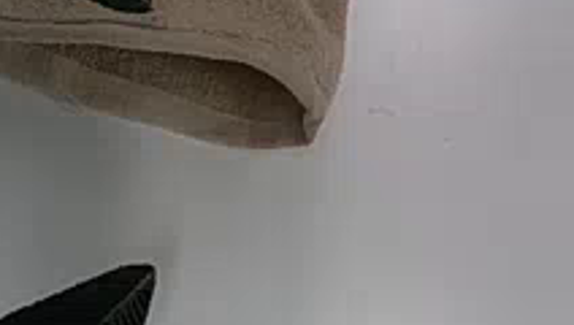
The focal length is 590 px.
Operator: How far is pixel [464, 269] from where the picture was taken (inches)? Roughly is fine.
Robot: Pixel [464, 269] sits about 13in away.
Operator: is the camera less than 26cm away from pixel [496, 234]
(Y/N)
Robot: N.
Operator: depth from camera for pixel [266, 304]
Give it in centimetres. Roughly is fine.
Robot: 26cm.
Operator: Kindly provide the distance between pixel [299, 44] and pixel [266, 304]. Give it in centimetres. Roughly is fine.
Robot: 11cm or so.
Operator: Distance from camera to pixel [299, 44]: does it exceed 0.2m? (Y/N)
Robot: Y.
